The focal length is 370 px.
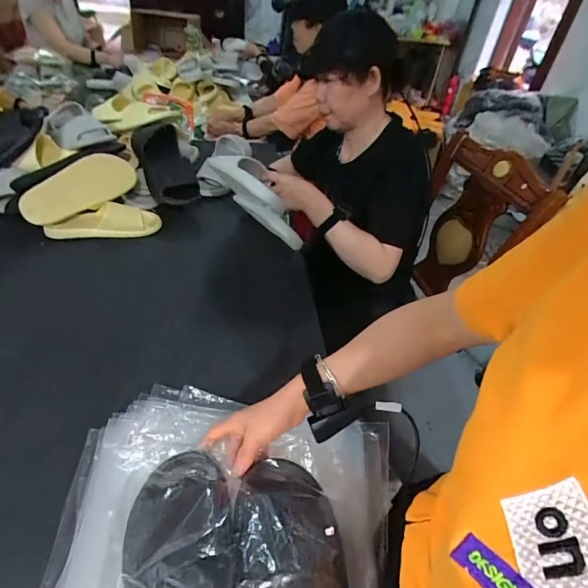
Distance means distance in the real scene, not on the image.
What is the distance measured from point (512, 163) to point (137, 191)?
1.020 meters

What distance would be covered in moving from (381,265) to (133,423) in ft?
1.939

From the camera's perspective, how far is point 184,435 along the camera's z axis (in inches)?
19.17

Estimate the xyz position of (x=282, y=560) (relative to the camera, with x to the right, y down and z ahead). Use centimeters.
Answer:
(-1.0, 23.8, 33.6)

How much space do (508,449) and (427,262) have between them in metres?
1.173

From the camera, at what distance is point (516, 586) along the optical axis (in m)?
0.160

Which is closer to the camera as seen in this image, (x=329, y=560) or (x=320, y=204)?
(x=329, y=560)

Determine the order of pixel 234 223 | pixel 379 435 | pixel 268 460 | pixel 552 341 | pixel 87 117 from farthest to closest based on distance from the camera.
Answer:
1. pixel 87 117
2. pixel 234 223
3. pixel 379 435
4. pixel 268 460
5. pixel 552 341

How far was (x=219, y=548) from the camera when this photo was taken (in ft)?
1.122

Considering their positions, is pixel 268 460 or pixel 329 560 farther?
pixel 268 460

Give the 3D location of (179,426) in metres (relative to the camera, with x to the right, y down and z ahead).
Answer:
(-0.151, 0.175, 0.496)

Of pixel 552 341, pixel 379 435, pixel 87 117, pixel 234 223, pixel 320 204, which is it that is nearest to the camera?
pixel 552 341

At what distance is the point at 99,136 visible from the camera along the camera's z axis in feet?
3.513

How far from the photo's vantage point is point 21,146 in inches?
39.70

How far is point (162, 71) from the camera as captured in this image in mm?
2270

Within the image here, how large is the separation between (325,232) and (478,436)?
66.7 cm

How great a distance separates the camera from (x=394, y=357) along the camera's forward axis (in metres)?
0.402

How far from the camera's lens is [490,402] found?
0.726 ft

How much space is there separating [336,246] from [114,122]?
82.2 centimetres

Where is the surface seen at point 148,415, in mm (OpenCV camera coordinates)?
(-194, 162, 501)

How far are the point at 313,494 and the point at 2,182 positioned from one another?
1.169 meters

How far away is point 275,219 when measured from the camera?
764mm

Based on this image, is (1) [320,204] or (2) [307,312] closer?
(1) [320,204]
